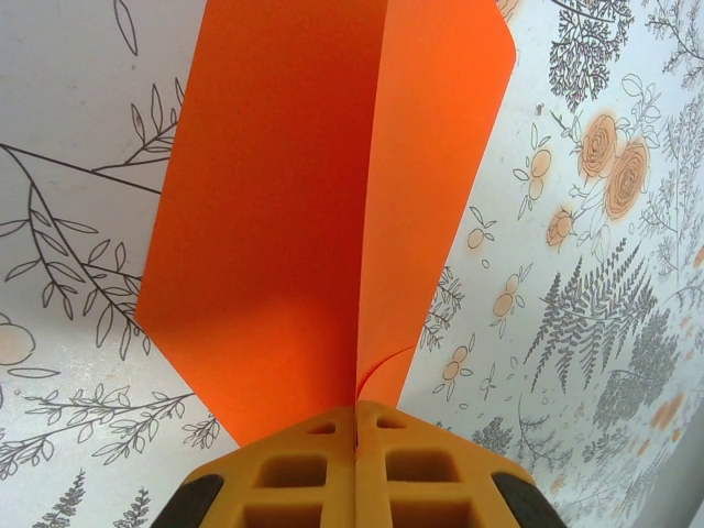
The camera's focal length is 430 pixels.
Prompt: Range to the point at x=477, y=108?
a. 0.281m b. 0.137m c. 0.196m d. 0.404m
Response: b

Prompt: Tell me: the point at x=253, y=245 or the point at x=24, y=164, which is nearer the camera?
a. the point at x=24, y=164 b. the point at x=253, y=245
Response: a

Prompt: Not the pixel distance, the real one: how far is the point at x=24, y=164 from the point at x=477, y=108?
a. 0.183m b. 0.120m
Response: b

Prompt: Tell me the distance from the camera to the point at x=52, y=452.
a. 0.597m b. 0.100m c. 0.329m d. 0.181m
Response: b

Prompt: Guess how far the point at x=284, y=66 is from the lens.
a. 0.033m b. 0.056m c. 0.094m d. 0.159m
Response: c

